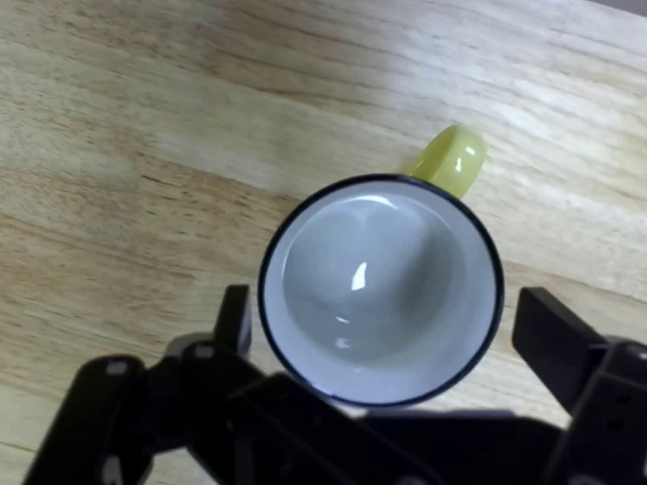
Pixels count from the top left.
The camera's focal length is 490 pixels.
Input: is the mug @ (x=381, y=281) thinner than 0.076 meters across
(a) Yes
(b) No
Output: (b)
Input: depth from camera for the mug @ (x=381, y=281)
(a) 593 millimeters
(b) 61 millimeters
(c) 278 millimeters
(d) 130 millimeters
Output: (c)
